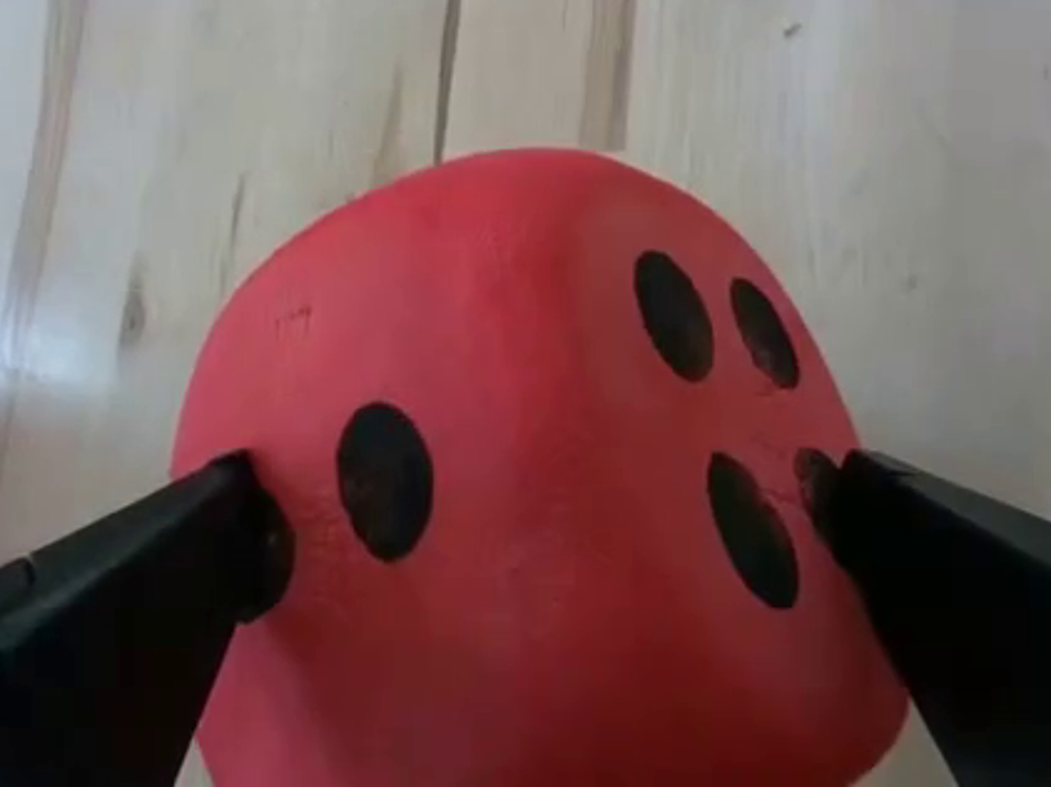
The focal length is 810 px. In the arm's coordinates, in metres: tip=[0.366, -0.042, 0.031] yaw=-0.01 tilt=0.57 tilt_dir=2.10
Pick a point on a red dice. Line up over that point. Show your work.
Red dice: at (514, 379)
Spot straight below the gripper: (555, 486)
Gap right in the image: about 0.002 m
Gap up in the image: about 0.012 m
Image right, in the arm's axes = (cos(yaw), sin(yaw)) = (cos(-0.01), sin(-0.01)) = (1.000, -0.010)
Image up, in the arm's axes = (-sin(yaw), cos(yaw)) = (0.010, 1.000)
Move = gap right * image right + gap up * image up = 0.002 * (1.000, -0.010) + 0.012 * (0.010, 1.000) = (0.002, 0.012) m
New position = tip + move = (0.366, -0.042) + (0.002, 0.012) = (0.368, -0.030) m
Distance to move = sqrt(0.002^2 + 0.012^2) = 0.012 m
Lined up to begin with (within 0.02 m)? 0.012 < 0.02, so yes
